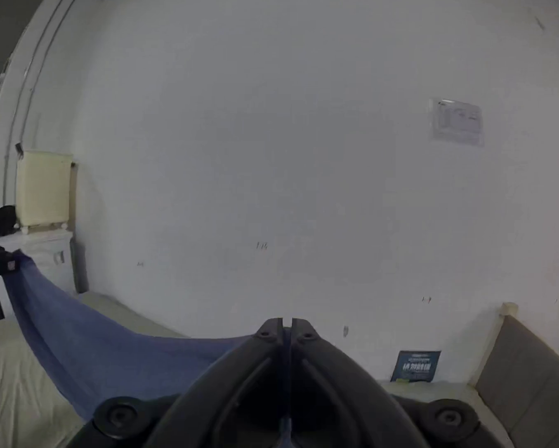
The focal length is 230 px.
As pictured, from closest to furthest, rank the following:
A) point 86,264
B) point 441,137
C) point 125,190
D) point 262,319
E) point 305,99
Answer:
point 441,137
point 305,99
point 262,319
point 125,190
point 86,264

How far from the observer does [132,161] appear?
1012 millimetres

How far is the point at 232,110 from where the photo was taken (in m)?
0.836

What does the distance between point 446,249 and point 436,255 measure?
0.134ft

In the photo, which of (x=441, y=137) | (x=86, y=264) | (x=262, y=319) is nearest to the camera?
(x=441, y=137)

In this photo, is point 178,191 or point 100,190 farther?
point 100,190

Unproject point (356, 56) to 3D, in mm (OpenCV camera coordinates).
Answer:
(273, -609, 680)

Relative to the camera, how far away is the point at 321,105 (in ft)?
2.415

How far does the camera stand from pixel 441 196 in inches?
25.28

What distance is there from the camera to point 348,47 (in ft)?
2.247

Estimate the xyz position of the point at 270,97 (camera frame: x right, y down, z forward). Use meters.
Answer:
(-0.039, -0.467, 0.789)

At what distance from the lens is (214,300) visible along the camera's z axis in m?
0.909

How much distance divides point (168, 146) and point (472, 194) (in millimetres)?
1216

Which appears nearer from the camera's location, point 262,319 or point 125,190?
point 262,319

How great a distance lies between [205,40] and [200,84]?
10.49 inches

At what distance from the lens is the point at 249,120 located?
81.8cm

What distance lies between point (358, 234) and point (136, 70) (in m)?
1.444

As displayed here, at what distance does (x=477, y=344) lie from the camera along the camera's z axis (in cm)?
60.7

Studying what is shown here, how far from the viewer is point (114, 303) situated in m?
1.066

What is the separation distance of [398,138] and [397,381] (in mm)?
893

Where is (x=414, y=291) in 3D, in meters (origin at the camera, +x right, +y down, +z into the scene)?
(0.456, 0.230, 0.688)

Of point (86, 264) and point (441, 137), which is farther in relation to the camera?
point (86, 264)

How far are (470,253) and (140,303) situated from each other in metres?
1.482
